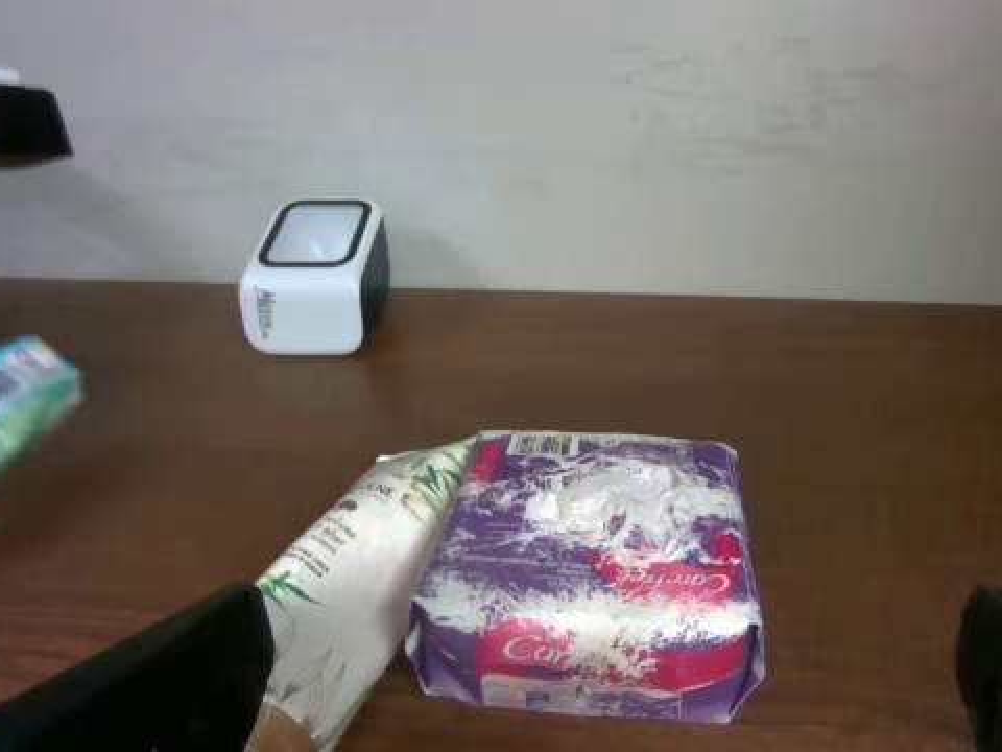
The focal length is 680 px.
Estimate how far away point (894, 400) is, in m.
0.48
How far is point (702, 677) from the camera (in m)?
0.25
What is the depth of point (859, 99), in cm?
53.9
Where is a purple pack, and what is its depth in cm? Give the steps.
Position in the image: (583, 608)
Edge pixels: (430, 566), (753, 582)
Apparent span = sqrt((753 - 430)^2 + (582 - 566)^2) = 323 px
Actual span: about 12.1 cm
Distance from the camera = focal length * actual span / apparent span = 680 * 12.1 / 323 = 25.5 cm
